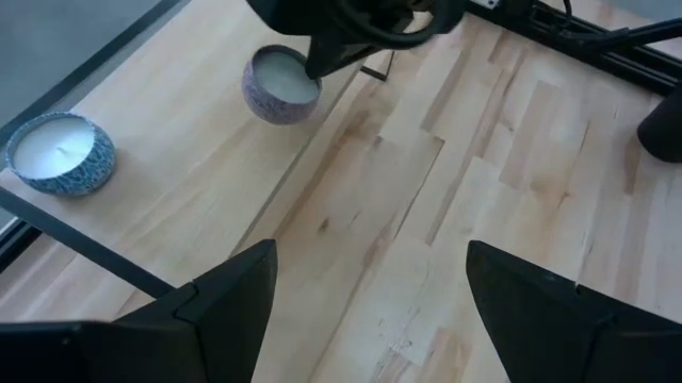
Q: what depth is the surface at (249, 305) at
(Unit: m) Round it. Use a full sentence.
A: The surface at (249, 305) appears at a camera distance of 0.08 m.
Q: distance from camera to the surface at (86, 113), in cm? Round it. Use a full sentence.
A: Along the camera's viewing axis, the surface at (86, 113) is 30 cm out.
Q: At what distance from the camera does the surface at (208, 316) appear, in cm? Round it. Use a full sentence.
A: The surface at (208, 316) sits 6 cm from the camera.
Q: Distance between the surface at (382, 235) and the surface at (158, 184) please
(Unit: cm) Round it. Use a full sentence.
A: Measured in 3D, the distance from the surface at (382, 235) to the surface at (158, 184) is 26 cm.
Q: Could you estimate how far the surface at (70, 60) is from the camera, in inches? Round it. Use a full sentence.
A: Looking through the camera, the surface at (70, 60) is about 58 in away.
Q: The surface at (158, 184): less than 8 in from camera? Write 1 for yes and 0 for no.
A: 0
